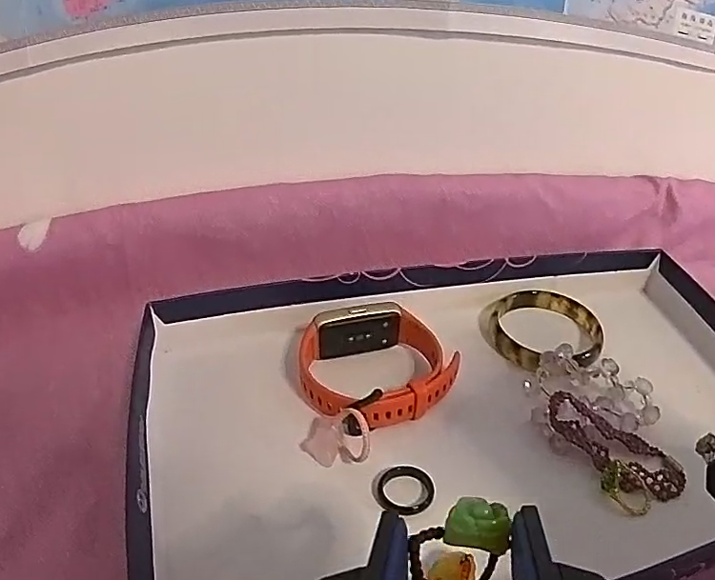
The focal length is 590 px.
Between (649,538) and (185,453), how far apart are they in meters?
0.195

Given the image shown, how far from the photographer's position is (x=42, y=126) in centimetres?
30.5

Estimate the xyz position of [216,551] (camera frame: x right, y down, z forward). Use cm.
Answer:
(-5.5, 9.3, 19.5)

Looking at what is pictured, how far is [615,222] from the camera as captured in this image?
0.392 meters

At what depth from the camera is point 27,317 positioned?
12.80 inches

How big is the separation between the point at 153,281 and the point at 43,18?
175 mm

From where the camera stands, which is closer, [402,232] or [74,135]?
[74,135]

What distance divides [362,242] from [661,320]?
0.189 m

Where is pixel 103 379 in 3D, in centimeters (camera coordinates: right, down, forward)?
(-13.2, 4.1, 27.9)

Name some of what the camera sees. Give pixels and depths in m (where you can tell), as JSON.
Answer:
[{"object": "green-stone ring", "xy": [477, 524]}, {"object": "tray", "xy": [146, 450], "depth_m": 0.212}]

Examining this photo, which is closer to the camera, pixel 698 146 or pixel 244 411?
pixel 244 411

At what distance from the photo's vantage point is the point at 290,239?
0.354 metres

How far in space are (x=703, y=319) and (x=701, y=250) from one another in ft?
0.505

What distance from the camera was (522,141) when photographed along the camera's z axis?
1.227ft

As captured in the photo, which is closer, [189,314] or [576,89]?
[189,314]

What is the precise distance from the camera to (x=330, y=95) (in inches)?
13.27

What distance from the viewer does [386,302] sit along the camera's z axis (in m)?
0.281

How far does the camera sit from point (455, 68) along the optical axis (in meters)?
0.341
